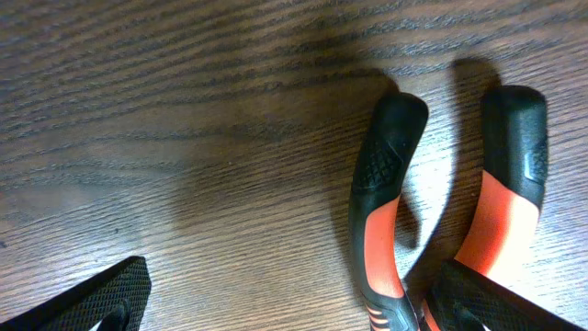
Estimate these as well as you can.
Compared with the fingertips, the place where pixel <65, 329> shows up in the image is lower.
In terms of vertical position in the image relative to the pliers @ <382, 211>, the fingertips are further down.
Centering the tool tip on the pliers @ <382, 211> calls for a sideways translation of 0.026 m to the right.
